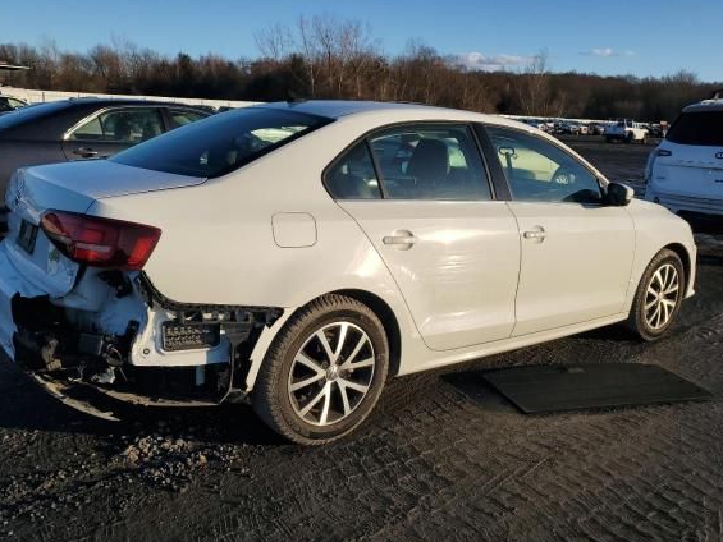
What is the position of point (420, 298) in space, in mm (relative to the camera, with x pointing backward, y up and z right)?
(-3602, -142, 304)

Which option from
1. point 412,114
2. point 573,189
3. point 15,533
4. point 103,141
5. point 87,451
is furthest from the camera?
point 103,141

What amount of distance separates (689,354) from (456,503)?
2.89 metres

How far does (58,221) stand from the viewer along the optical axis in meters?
2.94

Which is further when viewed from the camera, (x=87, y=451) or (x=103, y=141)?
(x=103, y=141)

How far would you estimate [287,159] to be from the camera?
3.31 metres

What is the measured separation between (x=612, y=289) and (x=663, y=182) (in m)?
4.29

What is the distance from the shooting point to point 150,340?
287cm

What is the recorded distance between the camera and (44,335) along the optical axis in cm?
292

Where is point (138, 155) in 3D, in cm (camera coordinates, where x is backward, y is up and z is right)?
(-376, 63, -121)

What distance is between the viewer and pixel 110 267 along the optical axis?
9.28 ft

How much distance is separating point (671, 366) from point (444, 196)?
2.20 metres

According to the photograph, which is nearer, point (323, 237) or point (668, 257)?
point (323, 237)

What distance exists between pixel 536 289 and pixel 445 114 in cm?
118

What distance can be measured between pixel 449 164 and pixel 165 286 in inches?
73.6

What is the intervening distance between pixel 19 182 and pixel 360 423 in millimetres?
2163

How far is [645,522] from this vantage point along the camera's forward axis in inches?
115

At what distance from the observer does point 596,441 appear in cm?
361

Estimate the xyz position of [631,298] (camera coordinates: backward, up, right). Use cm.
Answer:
(-500, -20, 193)

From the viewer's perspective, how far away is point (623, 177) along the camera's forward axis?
65.6 feet

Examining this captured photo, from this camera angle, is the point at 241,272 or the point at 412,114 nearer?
the point at 241,272

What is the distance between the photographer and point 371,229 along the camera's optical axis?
340 centimetres

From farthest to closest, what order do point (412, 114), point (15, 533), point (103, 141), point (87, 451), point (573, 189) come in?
1. point (103, 141)
2. point (573, 189)
3. point (412, 114)
4. point (87, 451)
5. point (15, 533)
